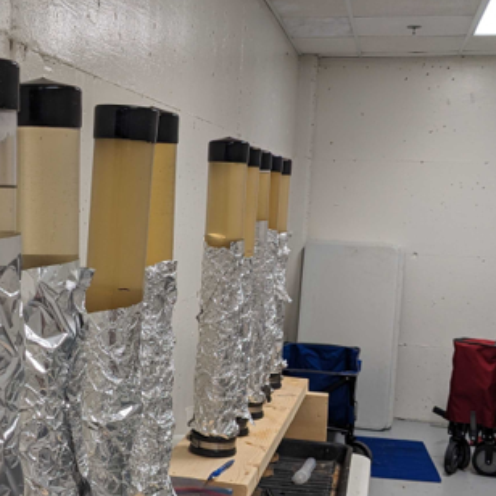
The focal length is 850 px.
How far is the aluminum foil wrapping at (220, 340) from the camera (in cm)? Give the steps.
Edge pixels: (225, 247), (213, 436)
True span ≈ 38.0 cm
Span in pixels = √((225 − 213)² + (436 − 247)²) = 189 px
Depth = focal length × true span / span in pixels = 850 × 38.0 / 189 = 170.9 cm
